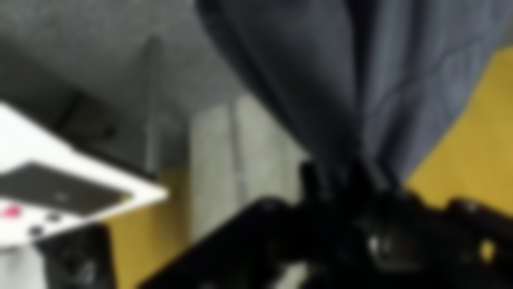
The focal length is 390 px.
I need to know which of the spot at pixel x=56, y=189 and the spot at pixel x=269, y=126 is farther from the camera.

spot at pixel x=269, y=126

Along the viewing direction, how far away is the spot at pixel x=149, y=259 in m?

2.62

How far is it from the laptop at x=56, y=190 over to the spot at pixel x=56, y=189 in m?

0.01

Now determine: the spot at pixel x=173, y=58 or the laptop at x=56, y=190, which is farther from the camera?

spot at pixel x=173, y=58

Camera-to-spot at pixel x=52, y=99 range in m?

1.98

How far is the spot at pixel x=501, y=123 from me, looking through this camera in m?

1.92

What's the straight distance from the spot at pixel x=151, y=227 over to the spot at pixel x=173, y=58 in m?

1.37

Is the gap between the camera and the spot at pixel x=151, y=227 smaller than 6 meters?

yep

